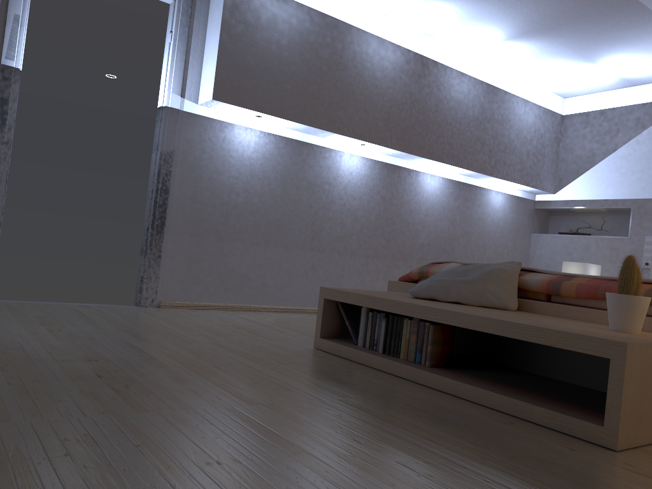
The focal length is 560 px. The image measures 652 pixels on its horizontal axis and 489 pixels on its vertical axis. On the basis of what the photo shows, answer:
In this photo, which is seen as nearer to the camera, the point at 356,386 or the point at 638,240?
the point at 356,386

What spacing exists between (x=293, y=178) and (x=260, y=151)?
33 centimetres

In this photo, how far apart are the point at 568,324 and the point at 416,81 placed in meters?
3.06

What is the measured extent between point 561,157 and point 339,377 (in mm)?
4637

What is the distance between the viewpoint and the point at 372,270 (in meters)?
4.76

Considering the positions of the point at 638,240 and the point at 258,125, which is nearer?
the point at 258,125

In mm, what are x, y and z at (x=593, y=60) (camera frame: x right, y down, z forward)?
(2281, -1574, 4822)

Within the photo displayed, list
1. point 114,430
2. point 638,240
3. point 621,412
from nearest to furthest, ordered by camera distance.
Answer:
point 114,430, point 621,412, point 638,240

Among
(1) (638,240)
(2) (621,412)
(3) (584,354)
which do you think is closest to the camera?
(2) (621,412)

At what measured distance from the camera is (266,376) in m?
2.03

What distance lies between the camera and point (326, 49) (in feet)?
13.5

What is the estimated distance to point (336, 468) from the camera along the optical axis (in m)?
1.21

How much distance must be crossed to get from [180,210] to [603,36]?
11.3ft

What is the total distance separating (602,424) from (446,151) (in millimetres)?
3521

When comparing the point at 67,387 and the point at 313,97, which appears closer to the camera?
the point at 67,387

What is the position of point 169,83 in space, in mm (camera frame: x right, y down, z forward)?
(-1019, -1048, 3664)

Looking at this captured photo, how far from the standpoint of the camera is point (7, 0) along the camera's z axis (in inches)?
123

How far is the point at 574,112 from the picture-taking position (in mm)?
5805

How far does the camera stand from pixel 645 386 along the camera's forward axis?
166 cm

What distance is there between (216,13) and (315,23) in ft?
2.40

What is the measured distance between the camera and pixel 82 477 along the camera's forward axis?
3.39ft

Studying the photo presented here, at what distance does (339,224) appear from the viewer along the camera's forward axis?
14.9 feet

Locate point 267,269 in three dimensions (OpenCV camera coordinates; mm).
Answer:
(-430, 186, 4165)
